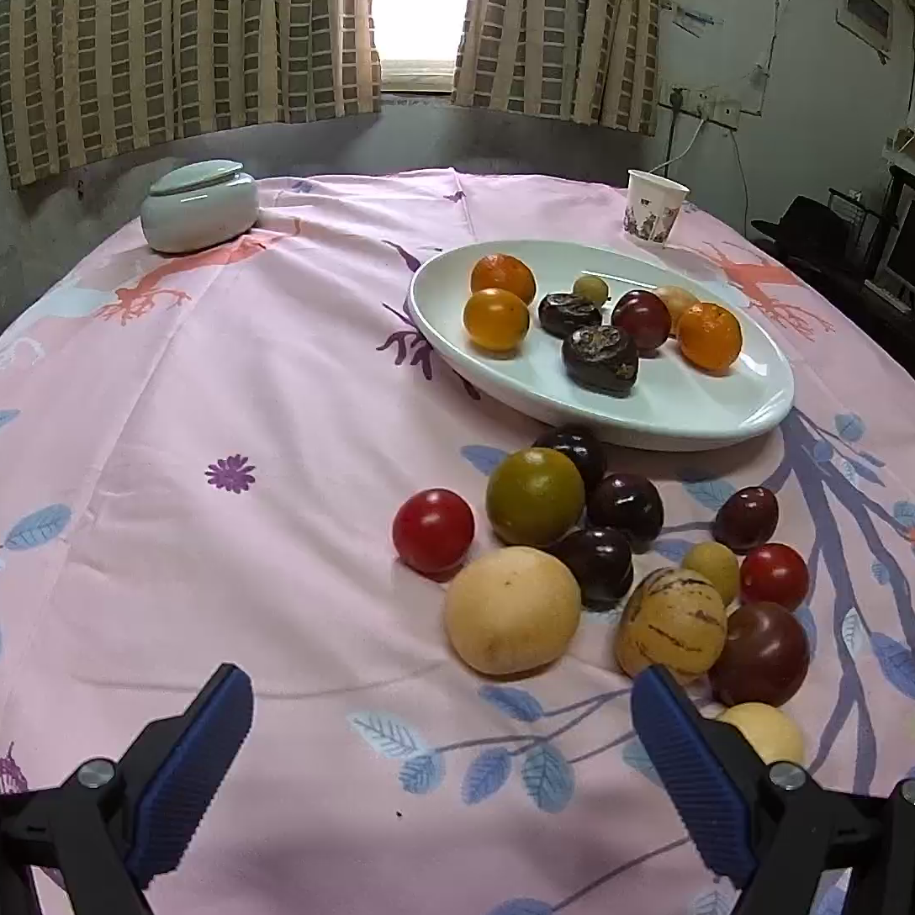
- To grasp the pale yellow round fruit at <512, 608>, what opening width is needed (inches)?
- Approximately 1.8 inches.
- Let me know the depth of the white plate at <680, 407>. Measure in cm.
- Approximately 27.5 centimetres.
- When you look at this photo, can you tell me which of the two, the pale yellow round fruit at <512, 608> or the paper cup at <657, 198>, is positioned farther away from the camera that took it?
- The paper cup.
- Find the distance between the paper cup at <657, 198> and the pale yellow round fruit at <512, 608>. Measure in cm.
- Approximately 52.0 centimetres.
